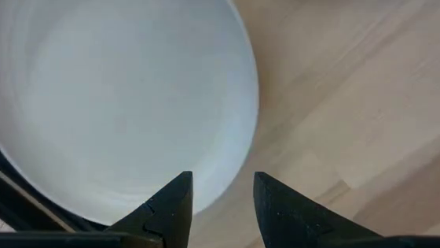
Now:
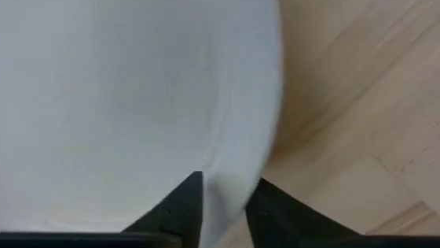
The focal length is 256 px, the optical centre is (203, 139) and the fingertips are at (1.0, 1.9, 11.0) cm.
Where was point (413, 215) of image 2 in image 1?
[338, 189]
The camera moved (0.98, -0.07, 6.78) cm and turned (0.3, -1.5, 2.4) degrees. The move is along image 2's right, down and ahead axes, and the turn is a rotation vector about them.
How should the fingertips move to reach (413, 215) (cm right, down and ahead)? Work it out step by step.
Match in image 1: (338, 189)
Lens distortion: small
Without the rotation = (338, 189) rotated by (-0.3, 1.5, -2.4) degrees = (349, 185)
Parallax in x = 349 - 413 = -64 px
Pixels from centre = 349 - 203 = 146 px
Depth = (focal length · move right - pixels from centre · move ahead) / parallax = (256 · 0.98 - 146 · 6.78) / (-64) = (250.88 - 989.88) / (-64) = -739 / (-64) = 11.5 cm
Right of the camera ≈ 9.6 cm
Down from the camera ≈ 3.5 cm
Offset = (right, down, depth) - fingertips = (9.6, 3.5, 11.5) - (1.0, 1.9, 11.0) = (8.6, 1.6, 0.5) cm
Between the fingers? no
